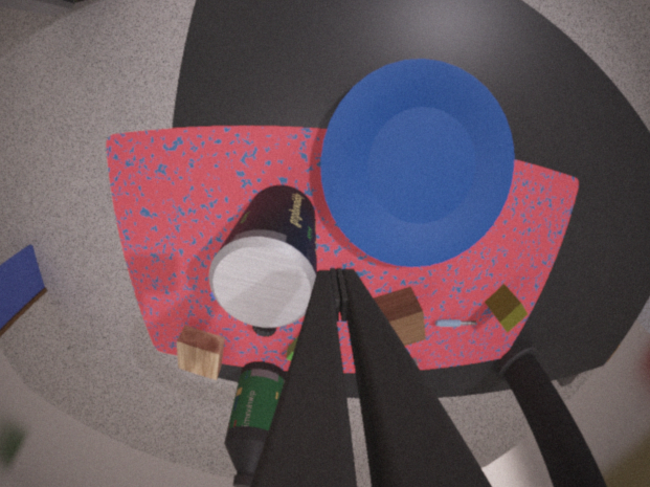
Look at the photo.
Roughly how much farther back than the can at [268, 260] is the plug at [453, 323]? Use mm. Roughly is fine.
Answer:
About 183 millimeters
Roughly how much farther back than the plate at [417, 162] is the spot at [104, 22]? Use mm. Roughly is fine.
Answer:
About 429 millimeters
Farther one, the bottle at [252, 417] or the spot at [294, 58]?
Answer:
The bottle at [252, 417]
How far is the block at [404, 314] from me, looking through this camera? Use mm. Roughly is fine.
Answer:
About 272 millimeters
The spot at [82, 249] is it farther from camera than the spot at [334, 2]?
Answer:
Yes
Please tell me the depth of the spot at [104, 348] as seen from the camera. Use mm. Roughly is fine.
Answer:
About 1571 millimeters
